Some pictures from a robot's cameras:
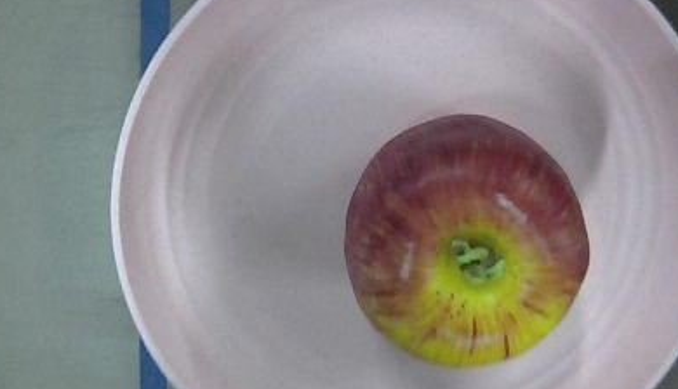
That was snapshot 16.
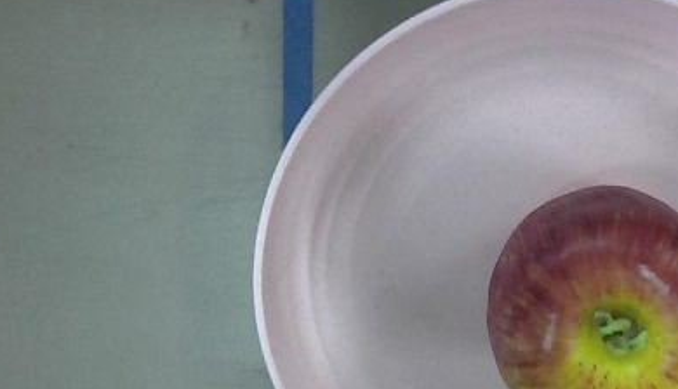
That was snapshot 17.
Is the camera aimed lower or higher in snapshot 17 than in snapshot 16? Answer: higher
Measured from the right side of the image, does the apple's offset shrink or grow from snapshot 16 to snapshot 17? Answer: shrink
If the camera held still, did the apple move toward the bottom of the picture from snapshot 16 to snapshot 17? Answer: yes
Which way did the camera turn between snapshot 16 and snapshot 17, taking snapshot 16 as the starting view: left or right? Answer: left
